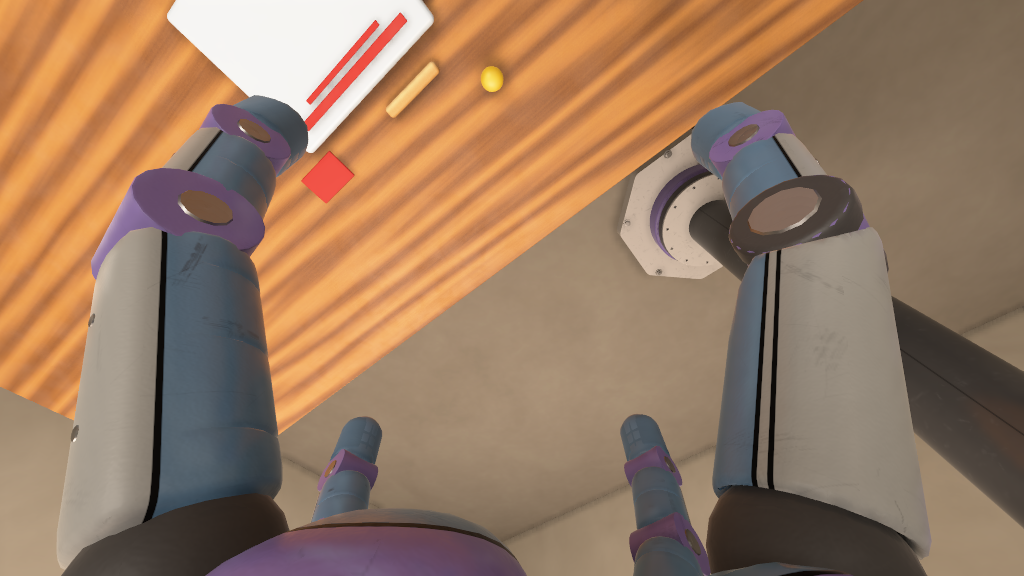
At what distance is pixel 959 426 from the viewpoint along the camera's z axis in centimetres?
48.8

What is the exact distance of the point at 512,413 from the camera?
1.809 m

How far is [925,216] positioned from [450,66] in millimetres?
1822

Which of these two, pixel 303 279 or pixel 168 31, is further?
pixel 303 279

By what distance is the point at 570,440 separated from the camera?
6.315 feet

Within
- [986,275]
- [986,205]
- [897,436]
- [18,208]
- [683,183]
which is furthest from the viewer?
[986,275]

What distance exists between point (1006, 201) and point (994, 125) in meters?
0.332

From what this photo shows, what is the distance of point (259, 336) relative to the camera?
66 millimetres

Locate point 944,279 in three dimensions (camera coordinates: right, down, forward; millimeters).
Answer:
(1737, -34, 1483)

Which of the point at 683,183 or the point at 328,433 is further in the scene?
the point at 328,433

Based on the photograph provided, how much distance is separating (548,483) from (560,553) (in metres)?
0.415

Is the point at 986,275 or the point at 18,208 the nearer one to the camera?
the point at 18,208

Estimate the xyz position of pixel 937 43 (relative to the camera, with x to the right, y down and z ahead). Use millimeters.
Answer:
(1233, -708, 1070)

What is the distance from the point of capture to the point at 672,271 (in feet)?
4.517

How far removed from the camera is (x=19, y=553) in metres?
1.149

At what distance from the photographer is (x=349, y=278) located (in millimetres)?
560

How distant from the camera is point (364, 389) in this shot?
5.579ft

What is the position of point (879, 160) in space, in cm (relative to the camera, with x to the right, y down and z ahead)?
(123.0, -42.7, 123.6)

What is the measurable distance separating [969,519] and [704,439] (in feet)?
2.885

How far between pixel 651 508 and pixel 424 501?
2.394 meters

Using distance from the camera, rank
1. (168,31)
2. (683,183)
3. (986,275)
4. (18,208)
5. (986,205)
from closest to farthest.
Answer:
(168,31) → (18,208) → (683,183) → (986,205) → (986,275)

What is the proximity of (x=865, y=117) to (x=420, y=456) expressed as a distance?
2.289 meters

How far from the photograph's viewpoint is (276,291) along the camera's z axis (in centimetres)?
56.8
